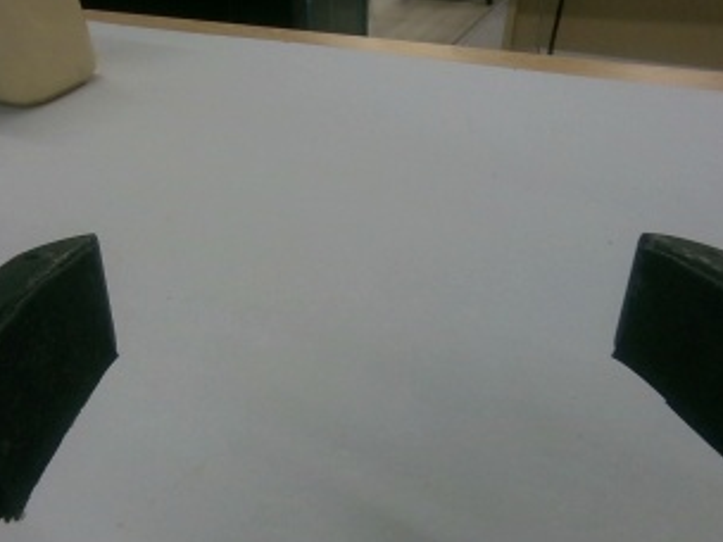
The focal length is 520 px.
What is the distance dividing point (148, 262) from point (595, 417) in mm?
188

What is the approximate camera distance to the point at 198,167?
29.4 centimetres

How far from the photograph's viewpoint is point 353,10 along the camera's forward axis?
6.469ft

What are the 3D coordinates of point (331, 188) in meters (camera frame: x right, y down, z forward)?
(-0.016, -0.043, 0.273)

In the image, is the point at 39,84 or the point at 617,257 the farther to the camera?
the point at 39,84

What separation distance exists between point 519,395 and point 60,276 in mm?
144

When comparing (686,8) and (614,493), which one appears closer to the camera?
(614,493)

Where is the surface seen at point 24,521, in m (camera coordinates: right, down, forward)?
(-0.097, 0.073, 0.143)

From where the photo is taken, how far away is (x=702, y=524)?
5.55 inches

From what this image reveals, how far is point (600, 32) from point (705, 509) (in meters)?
1.58

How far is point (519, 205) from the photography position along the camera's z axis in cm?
25.7

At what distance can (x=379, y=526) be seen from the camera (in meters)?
0.14

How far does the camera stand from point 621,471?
153mm

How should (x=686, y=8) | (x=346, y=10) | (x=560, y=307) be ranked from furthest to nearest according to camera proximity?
1. (x=346, y=10)
2. (x=686, y=8)
3. (x=560, y=307)

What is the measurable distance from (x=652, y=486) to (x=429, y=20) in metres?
3.21

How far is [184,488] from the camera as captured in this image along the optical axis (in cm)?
15.0

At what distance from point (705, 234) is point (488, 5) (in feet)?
11.07

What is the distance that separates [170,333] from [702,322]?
0.566 feet

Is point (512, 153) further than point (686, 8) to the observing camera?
No

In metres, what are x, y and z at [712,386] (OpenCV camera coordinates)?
(0.051, 0.017, 0.078)

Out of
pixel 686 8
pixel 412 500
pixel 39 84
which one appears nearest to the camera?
pixel 412 500

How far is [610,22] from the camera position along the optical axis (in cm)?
141.7

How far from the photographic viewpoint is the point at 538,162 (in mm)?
288
